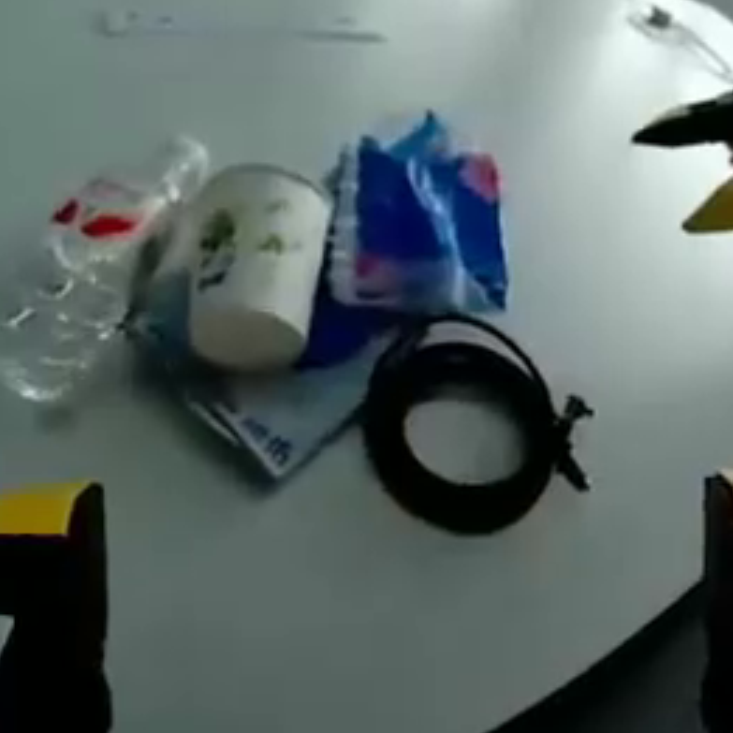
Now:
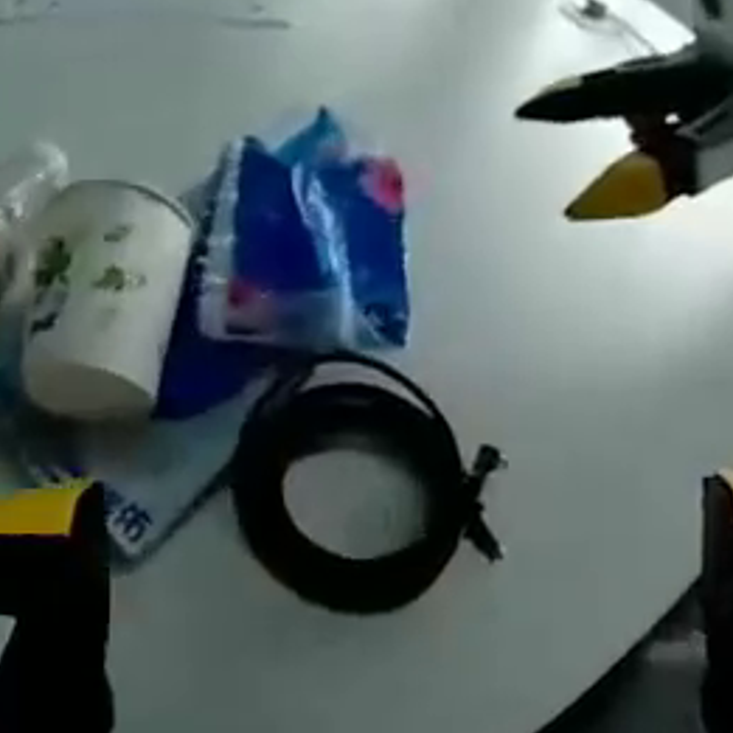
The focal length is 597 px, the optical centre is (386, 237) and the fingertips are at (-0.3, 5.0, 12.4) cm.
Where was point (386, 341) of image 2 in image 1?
[491, 304]
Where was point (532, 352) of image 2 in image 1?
[611, 321]
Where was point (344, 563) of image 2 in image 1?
[458, 488]
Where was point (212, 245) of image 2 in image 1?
[338, 227]
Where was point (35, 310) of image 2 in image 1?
[201, 271]
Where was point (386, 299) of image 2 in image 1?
[487, 271]
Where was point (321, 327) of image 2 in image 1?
[435, 292]
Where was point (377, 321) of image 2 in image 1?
[484, 287]
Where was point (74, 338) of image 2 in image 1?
[242, 291]
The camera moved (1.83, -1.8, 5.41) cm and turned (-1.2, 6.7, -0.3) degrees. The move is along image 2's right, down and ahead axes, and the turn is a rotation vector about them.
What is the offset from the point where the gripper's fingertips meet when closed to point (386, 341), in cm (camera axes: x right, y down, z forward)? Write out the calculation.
Match in image 1: (491, 304)
Lens distortion: small
With the camera's turn undone = (491, 304) rotated by (1.2, -6.7, 0.3) degrees = (420, 291)
Parallax in y = 291 - 341 = -50 px
Pixels from centre = 291 - 237 = 54 px
Depth = (focal length · move down - pixels from centre · move ahead) / parallax = (597 · (-1.8) - 54 · 5.41) / (-50) = (-1074.6 - 292.14) / (-50) = -1366.74 / (-50) = 27.3 cm
Right of the camera = (x - centre x) · depth / focal length = (386 - 386) · 27.3 / 597 = 0.0 cm
Down from the camera = (y - centre y) · depth / focal length = (341 - 237) · 27.3 / 597 = 4.8 cm
Offset = (right, down, depth) - fingertips = (0.0, 4.8, 27.3) - (-0.3, 5.0, 12.4) = (0.3, -0.2, 14.9) cm
Is that point where the fingertips would close? no
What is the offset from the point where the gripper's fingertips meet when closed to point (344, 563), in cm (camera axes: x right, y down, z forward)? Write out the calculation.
Match in image 1: (458, 488)
Lens distortion: too large to triangulate
Depth by eye ≈ 21.8 cm
Right of the camera ≈ -1.7 cm
Down from the camera ≈ 13.3 cm
Offset = (right, down, depth) - fingertips = (-1.7, 13.3, 21.8) - (-0.3, 5.0, 12.4) = (-1.4, 8.3, 9.4) cm
Is that point where the fingertips would close? no
